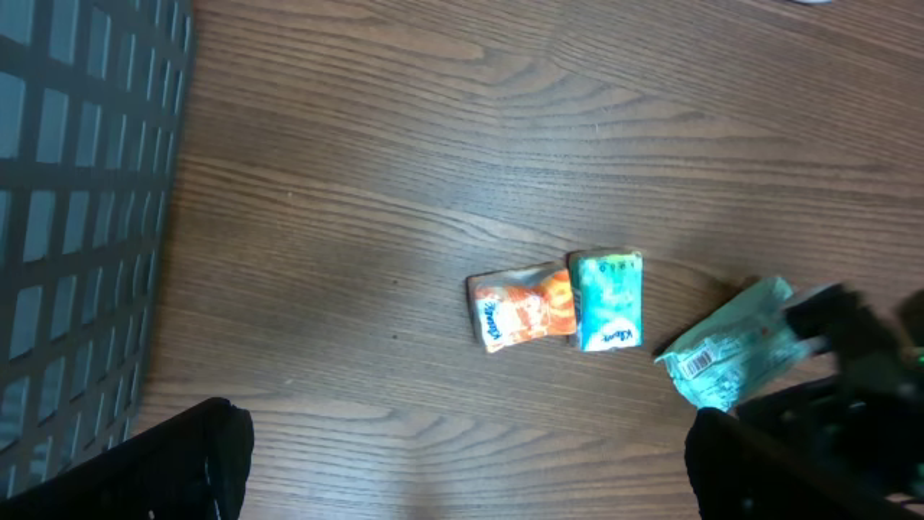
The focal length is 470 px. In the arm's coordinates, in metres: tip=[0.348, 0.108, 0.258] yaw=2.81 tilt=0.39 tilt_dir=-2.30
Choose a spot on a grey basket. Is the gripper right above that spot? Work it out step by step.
Grey basket: pixel (94, 52)
Where the gripper would land: (408, 270)
Gap right in the image ≈ -0.130 m
Gap up in the image ≈ 0.105 m
Image right, in the arm's axes = (cos(yaw), sin(yaw)) = (cos(2.81), sin(2.81)) = (-0.946, 0.326)
Image up, in the arm's axes = (-sin(yaw), cos(yaw)) = (-0.326, -0.946)
Move = gap right × image right + gap up × image up = -0.130 × (-0.946, 0.326) + 0.105 × (-0.326, -0.946) = (0.089, -0.142) m
Target = tip + move = (0.348, 0.108) + (0.089, -0.142) = (0.437, -0.034) m
Distance to move = √(0.089² + (-0.142)²) = 0.168 m
Lined up (within 0.02 m)? 0.168 ≥ 0.02, so no
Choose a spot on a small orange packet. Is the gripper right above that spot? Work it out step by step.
Small orange packet: pixel (521, 298)
Where the gripper would land: (408, 270)
Gap right in the image ≈ 0.081 m
Gap up in the image ≈ -0.018 m
Image right, in the arm's axes = (cos(yaw), sin(yaw)) = (cos(2.81), sin(2.81)) = (-0.946, 0.326)
Image up, in the arm's axes = (-sin(yaw), cos(yaw)) = (-0.326, -0.946)
Move = gap right × image right + gap up × image up = 0.081 × (-0.946, 0.326) + (-0.018) × (-0.326, -0.946) = (-0.071, 0.043) m
Target = tip + move = (0.348, 0.108) + (-0.071, 0.043) = (0.277, 0.151) m
Distance to move = √((-0.071)² + 0.043²) = 0.083 m
Lined up (within 0.02 m)? 0.083 ≥ 0.02, so no
